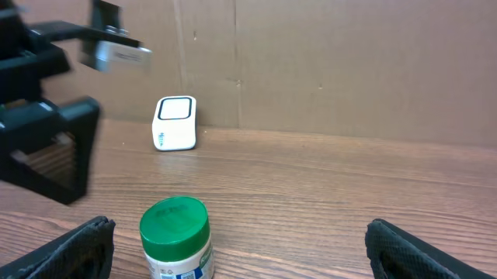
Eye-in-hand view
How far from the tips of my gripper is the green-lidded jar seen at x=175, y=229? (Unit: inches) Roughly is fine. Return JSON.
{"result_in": 6}
